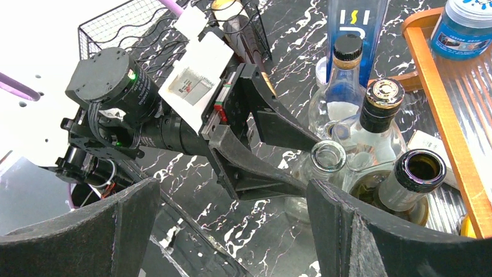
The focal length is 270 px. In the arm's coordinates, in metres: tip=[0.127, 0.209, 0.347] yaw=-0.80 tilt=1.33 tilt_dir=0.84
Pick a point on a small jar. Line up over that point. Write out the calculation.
Small jar: at (473, 18)
Spot straight below the gripper: (295, 248)
Gap right in the picture ~ 0.233 m
Gap up in the picture ~ 0.207 m
Picture right, in the arm's axes = (cos(yaw), sin(yaw)) = (cos(-0.80), sin(-0.80)) = (0.697, -0.717)
Picture up, in the arm's axes = (-sin(yaw), cos(yaw)) = (0.717, 0.697)
Move = gap right * picture right + gap up * picture up = 0.233 * (0.697, -0.717) + 0.207 * (0.717, 0.697) = (0.311, -0.023) m
Goal = tip + move = (0.127, 0.209) + (0.311, -0.023) = (0.438, 0.186) m
Length of the move = sqrt(0.311**2 + (-0.023)**2) = 0.312 m
Lined up to begin with (within 0.02 m)? 0.312 >= 0.02, so no
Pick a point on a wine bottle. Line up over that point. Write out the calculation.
Wine bottle: at (394, 190)
Spot straight below the gripper: (295, 248)
Gap right in the picture ~ 0.100 m
Gap up in the picture ~ 0.011 m
Picture right, in the arm's axes = (cos(yaw), sin(yaw)) = (cos(-0.80), sin(-0.80)) = (0.697, -0.717)
Picture up, in the arm's axes = (-sin(yaw), cos(yaw)) = (0.717, 0.697)
Move = gap right * picture right + gap up * picture up = 0.100 * (0.697, -0.717) + 0.011 * (0.717, 0.697) = (0.078, -0.064) m
Goal = tip + move = (0.127, 0.209) + (0.078, -0.064) = (0.205, 0.145) m
Length of the move = sqrt(0.078**2 + (-0.064)**2) = 0.101 m
Lined up to begin with (within 0.02 m)? 0.101 >= 0.02, so no
